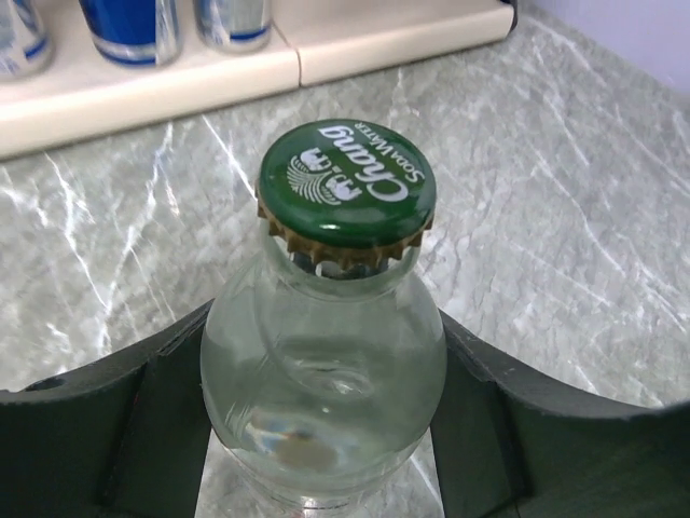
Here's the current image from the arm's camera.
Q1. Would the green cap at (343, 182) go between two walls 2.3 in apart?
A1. yes

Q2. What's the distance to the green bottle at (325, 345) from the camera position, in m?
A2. 0.092 m

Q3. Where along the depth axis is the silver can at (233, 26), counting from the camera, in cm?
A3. 27.4 cm

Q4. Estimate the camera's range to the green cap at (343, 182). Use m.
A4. 0.073 m

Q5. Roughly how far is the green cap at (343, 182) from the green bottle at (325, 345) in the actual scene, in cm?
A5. 3.8 cm

